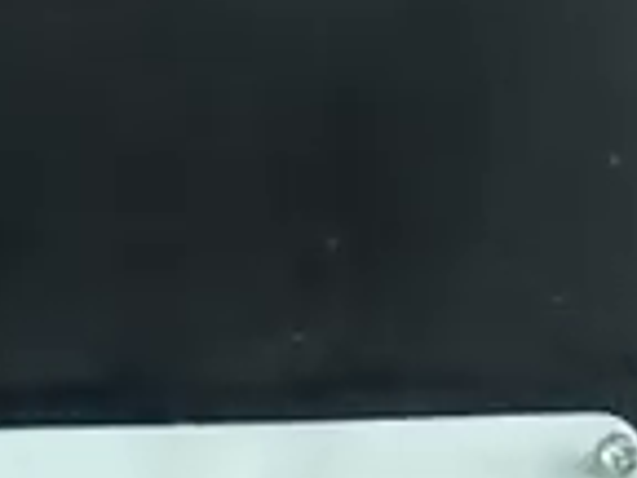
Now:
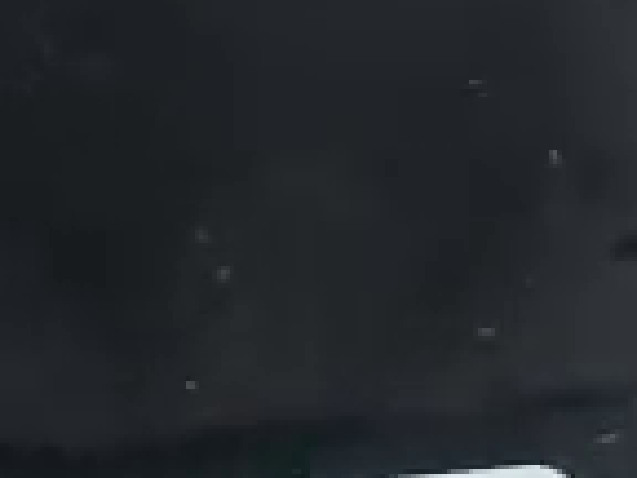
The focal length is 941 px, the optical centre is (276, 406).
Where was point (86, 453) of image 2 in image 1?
[202, 389]
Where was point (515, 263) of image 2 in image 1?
[584, 245]
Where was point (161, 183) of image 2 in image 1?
[276, 166]
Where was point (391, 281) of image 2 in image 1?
[476, 254]
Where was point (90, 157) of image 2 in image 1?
[215, 142]
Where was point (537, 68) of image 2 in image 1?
[602, 85]
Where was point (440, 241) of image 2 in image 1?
[518, 223]
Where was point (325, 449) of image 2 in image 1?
[416, 394]
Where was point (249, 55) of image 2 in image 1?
[354, 65]
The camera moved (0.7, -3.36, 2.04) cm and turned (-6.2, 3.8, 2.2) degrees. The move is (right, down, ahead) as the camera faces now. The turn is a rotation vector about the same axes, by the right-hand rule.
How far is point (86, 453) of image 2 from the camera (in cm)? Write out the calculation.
In image 1: (202, 389)
Lens distortion: small
With the camera's turn undone = (202, 389) rotated by (6.2, -3.8, -2.2) degrees = (135, 290)
Parallax in y = 290 - 453 = -163 px
Pixels from centre = 290 - 406 = -116 px
Depth = (focal length × move down - pixels from centre × move ahead) / parallax = (941 × (-3.36) - (-116) × 2.04) / (-163) = (-3161.76 - (-236.64)) / (-163) = -2925.12 / (-163) = 17.9 cm
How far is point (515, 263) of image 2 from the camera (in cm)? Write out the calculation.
In image 1: (584, 245)
Lens distortion: too large to triangulate
Depth by eye ≈ 18.9 cm
